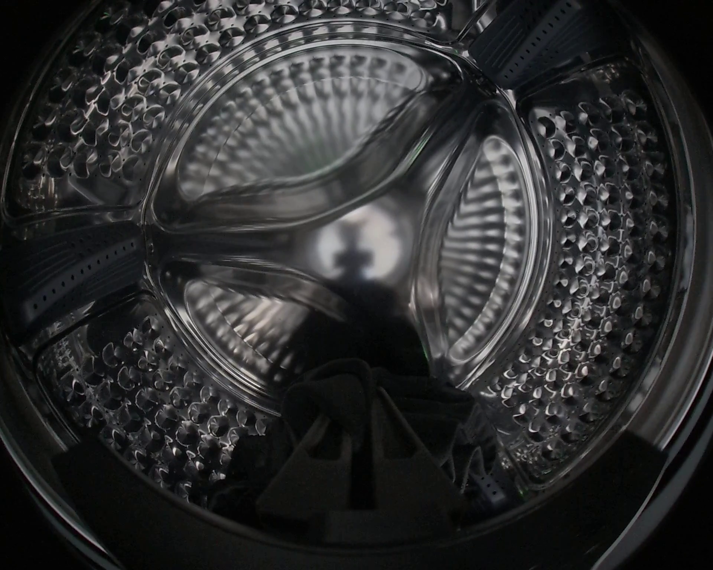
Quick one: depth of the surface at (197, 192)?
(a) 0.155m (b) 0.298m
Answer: a
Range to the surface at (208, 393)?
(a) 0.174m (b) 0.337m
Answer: a
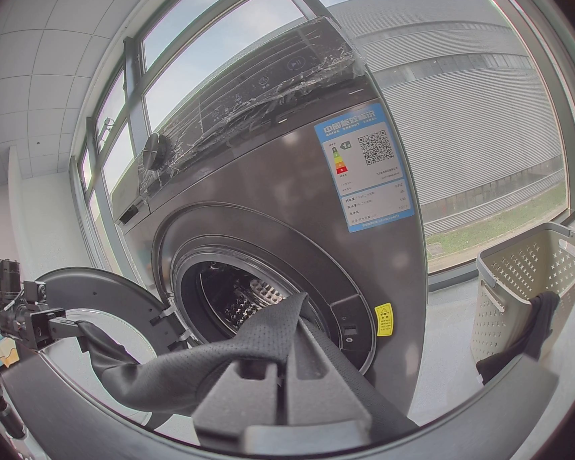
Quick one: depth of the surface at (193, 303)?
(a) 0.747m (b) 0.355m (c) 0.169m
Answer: b
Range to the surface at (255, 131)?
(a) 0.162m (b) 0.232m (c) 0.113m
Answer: a
